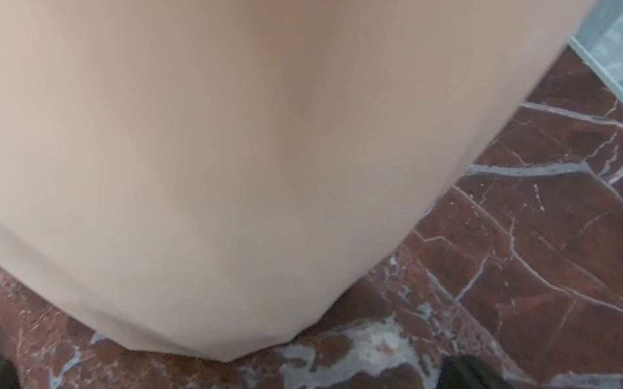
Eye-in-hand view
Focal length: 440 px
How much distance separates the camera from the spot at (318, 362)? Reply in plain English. 0.181 m from the camera.
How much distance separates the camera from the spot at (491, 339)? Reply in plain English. 0.198 m from the camera.
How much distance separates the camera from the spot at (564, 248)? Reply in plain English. 0.226 m from the camera.
